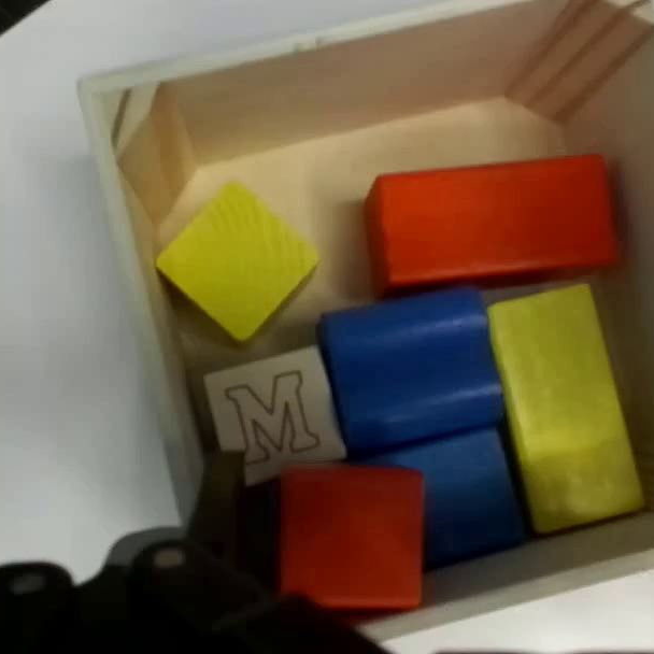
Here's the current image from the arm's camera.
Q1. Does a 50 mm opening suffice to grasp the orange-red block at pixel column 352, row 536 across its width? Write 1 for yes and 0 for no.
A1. 1

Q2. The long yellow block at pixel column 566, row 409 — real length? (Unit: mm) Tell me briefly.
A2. About 59 mm.

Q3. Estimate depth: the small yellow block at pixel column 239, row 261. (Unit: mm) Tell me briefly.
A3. Depth: 199 mm.

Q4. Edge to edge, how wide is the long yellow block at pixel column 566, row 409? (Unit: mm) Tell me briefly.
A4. Approximately 29 mm.

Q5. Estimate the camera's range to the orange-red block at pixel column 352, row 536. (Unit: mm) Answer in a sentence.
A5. I'd estimate 166 mm.

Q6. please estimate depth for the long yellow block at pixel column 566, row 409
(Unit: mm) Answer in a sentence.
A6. The camera is 201 mm from the long yellow block at pixel column 566, row 409.

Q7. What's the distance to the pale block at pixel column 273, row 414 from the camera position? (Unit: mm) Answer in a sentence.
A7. Its depth is about 197 mm.

